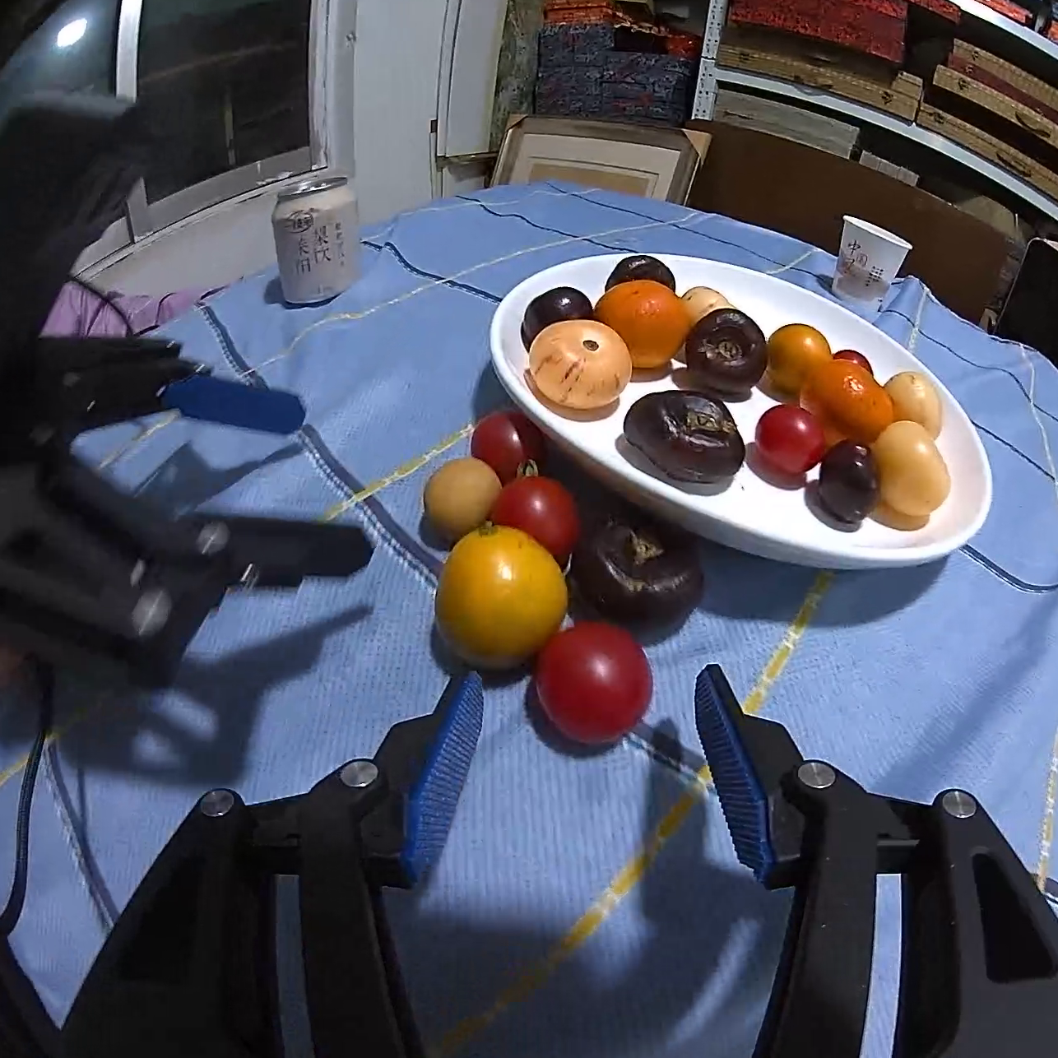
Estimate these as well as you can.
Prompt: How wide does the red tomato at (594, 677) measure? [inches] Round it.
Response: 1 in.

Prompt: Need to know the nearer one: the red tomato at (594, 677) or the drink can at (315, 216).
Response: The red tomato.

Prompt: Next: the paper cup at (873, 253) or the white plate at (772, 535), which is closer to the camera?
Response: The white plate.

